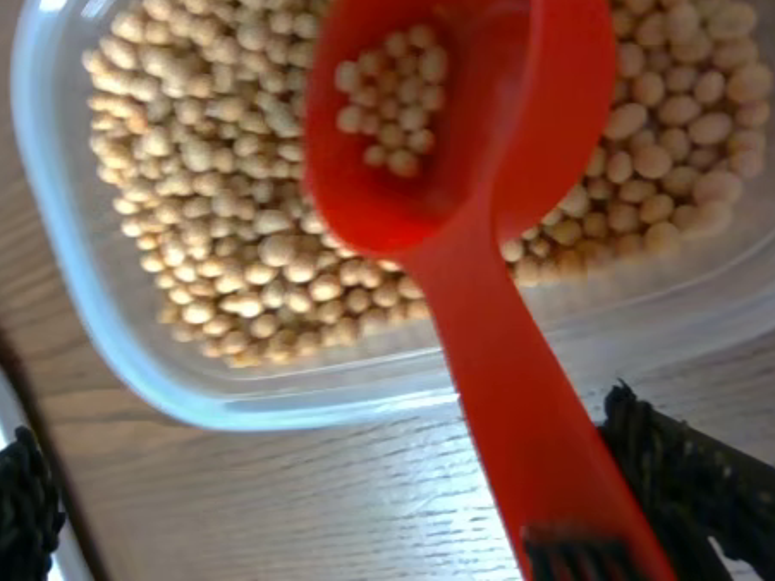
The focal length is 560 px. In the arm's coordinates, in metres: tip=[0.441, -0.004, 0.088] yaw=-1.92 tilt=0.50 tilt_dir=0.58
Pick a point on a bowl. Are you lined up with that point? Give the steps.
Bowl: pixel (659, 311)
Spot straight below the gripper: (353, 421)
Offset right in the picture ≈ 0.053 m
Offset up in the picture ≈ 0.027 m
Picture right, in the arm's axes = (cos(yaw), sin(yaw)) = (cos(-1.92), sin(-1.92)) = (-0.342, -0.940)
Picture up, in the arm's axes = (-sin(yaw), cos(yaw)) = (0.940, -0.342)
Move = offset right * picture right + offset up * picture up = 0.053 * (-0.342, -0.940) + 0.027 * (0.940, -0.342) = (0.007, -0.059) m
New position = tip + move = (0.441, -0.004) + (0.007, -0.059) = (0.448, -0.063) m
Length of the move = sqrt(0.007^2 + (-0.059)^2) = 0.059 m
Lined up (within 0.02 m)? 0.059 >= 0.02, so no
